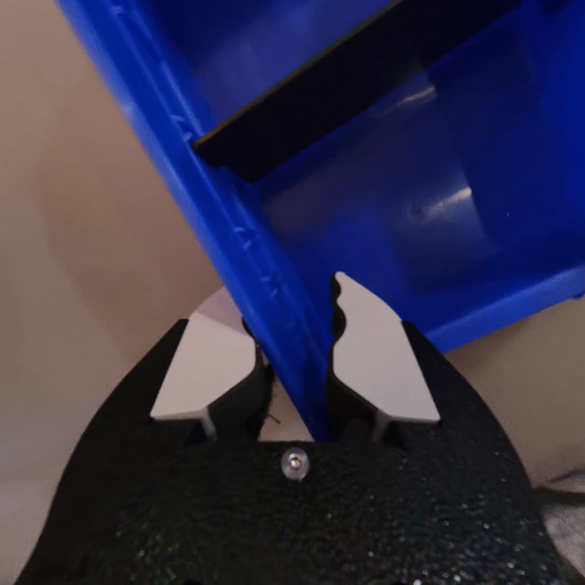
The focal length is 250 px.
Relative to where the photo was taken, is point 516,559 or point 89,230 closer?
point 516,559

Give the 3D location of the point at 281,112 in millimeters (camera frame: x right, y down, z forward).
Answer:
(-5, -76, 103)

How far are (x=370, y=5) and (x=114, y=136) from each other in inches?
7.04

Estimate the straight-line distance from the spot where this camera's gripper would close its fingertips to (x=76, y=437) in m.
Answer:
0.241

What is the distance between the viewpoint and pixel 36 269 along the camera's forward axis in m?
0.187

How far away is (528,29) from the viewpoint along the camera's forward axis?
0.135 meters

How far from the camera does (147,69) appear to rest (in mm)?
89

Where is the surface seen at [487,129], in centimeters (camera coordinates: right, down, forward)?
(12.1, -10.1, 15.2)

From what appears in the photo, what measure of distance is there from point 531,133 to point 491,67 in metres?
0.046

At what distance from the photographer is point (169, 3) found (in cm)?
14.2

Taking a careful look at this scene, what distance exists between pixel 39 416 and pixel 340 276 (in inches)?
11.02

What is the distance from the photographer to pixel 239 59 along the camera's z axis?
0.490 ft

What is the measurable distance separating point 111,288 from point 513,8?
0.303 metres

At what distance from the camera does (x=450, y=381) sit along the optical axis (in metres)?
0.071

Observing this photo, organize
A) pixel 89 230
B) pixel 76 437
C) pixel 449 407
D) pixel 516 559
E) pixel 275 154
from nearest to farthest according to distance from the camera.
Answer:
1. pixel 516 559
2. pixel 449 407
3. pixel 275 154
4. pixel 89 230
5. pixel 76 437

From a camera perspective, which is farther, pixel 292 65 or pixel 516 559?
pixel 292 65

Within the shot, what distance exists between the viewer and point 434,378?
0.234 feet

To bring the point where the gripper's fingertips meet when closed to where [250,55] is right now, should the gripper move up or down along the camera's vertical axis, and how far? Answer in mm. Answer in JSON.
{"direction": "up", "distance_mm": 134}

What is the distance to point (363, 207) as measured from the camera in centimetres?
16.4

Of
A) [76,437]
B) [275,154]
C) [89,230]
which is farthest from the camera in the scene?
[76,437]

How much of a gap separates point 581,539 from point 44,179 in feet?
1.538

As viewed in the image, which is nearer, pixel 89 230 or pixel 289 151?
pixel 289 151

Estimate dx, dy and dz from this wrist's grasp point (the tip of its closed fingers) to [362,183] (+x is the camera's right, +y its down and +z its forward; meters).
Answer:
(0.046, -0.063, 0.018)

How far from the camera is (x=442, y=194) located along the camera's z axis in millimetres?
161

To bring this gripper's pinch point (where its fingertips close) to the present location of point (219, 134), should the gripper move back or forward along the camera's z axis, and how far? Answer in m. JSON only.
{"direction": "back", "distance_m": 0.050}

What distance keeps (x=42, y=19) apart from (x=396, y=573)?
0.301m

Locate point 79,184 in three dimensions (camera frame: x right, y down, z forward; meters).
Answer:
(-0.151, -0.077, 0.174)
